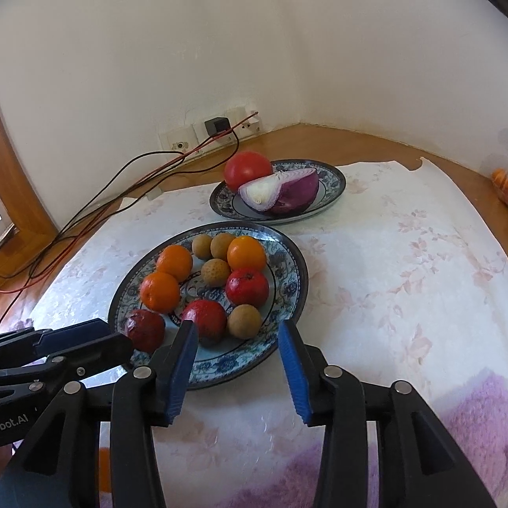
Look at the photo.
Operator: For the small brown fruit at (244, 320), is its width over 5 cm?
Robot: Nope
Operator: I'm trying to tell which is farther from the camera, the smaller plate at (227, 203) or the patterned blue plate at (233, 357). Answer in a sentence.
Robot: Between the smaller plate at (227, 203) and the patterned blue plate at (233, 357), the object deeper in the scene is the smaller plate.
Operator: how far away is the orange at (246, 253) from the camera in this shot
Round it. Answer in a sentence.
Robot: The z-distance from the camera to the orange at (246, 253) is 19 cm.
